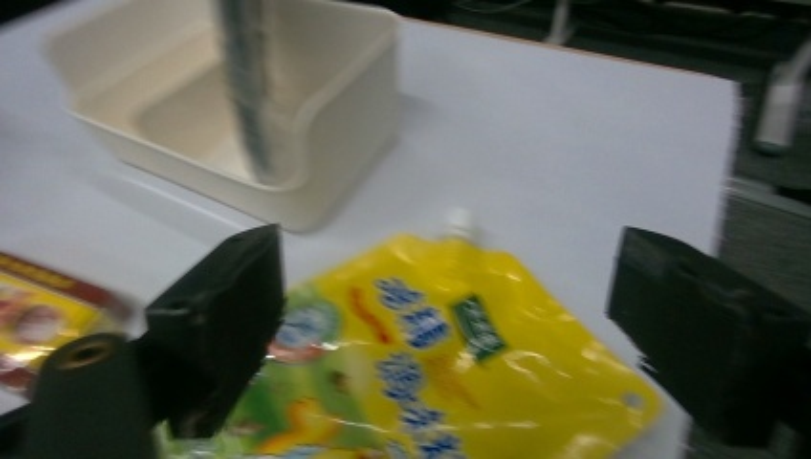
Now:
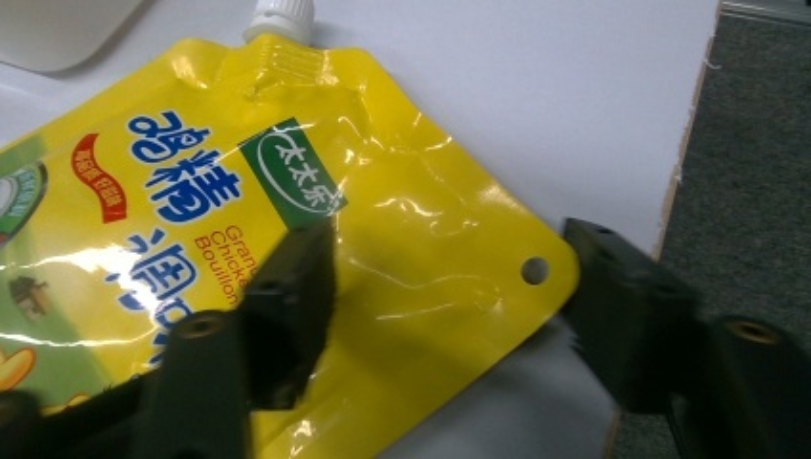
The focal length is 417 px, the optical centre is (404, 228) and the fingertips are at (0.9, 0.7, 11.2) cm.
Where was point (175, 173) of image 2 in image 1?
[410, 318]
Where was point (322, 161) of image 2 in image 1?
[494, 320]
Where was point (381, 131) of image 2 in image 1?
[527, 305]
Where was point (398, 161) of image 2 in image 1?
[539, 325]
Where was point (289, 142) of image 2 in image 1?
[474, 307]
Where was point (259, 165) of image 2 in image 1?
[457, 319]
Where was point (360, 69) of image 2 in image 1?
[510, 266]
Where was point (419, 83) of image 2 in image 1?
[541, 275]
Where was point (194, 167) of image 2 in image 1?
[420, 315]
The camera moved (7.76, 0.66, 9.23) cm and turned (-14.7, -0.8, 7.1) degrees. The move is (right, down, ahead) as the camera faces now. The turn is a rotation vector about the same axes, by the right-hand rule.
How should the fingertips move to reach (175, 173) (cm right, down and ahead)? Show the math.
In image 1: (410, 318)
Lens distortion: small
Corrected for the turn = (410, 318) rotated by (14.7, 0.8, -7.1) degrees = (420, 208)
Parallax in x = 420 - 175 = 245 px
Pixels from centre = 420 - 404 = 16 px
Depth = (focal length · move right - pixels from centre · move ahead) / parallax = (417 · 7.76 - 16 · 9.23) / 245 = (3235.92 - 147.68) / 245 = 3088.24 / 245 = 12.6 cm
Right of the camera = (x - centre x) · depth / focal length = (175 - 404) · 12.6 / 417 = -6.9 cm
Down from the camera = (y - centre y) · depth / focal length = (173 - 228) · 12.6 / 417 = -1.7 cm
From the fingertips = (right, down, depth) - fingertips = (-6.9, -1.7, 12.6) - (0.9, 0.7, 11.2) = (-7.8, -2.4, 1.4) cm
Between the fingers? no
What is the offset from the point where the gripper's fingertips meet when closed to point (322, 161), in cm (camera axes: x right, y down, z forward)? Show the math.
In image 1: (494, 320)
Lens distortion: small
Corrected for the turn = (494, 320) rotated by (14.7, 0.8, -7.1) degrees = (502, 200)
Parallax in x = 502 - 322 = 180 px
Pixels from centre = 502 - 404 = 98 px
Depth = (focal length · move right - pixels from centre · move ahead) / parallax = (417 · 7.76 - 98 · 9.23) / 180 = (3235.92 - 904.54) / 180 = 2331.38 / 180 = 13.0 cm
Right of the camera = (x - centre x) · depth / focal length = (322 - 404) · 13.0 / 417 = -2.6 cm
Down from the camera = (y - centre y) · depth / focal length = (161 - 228) · 13.0 / 417 = -2.1 cm
From the fingertips = (right, down, depth) - fingertips = (-2.6, -2.1, 13.0) - (0.9, 0.7, 11.2) = (-3.5, -2.8, 1.8) cm
Between the fingers? no
